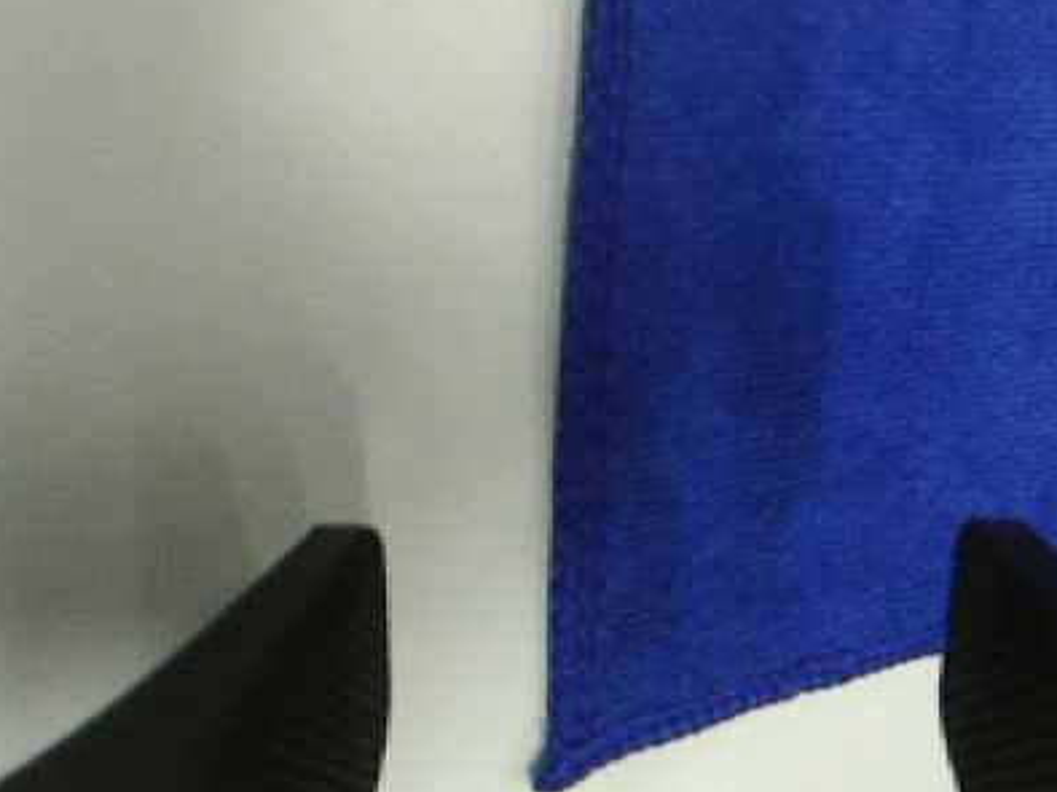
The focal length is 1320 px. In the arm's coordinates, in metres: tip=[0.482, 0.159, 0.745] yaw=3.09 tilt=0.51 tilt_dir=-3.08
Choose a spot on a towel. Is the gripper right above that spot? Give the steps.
Towel: at (1055, 149)
Going straight down, the gripper lands at: (572, 527)
Offset right in the image ≈ 0.067 m
Offset up in the image ≈ 0.034 m
Image right, in the arm's axes = (cos(yaw), sin(yaw)) = (cos(3.09), sin(3.09)) = (-0.999, 0.052)
Image up, in the arm's axes = (-sin(yaw), cos(yaw)) = (-0.052, -0.999)
Move = offset right · image right + offset up · image up = 0.067 · (-0.999, 0.052) + 0.034 · (-0.052, -0.999) = (-0.069, -0.030) m
New position = tip + move = (0.482, 0.159) + (-0.069, -0.030) = (0.413, 0.129) m
Length of the move = √((-0.069)² + (-0.030)²) = 0.075 m
Lined up (within 0.02 m)? 0.075 ≥ 0.02, so no
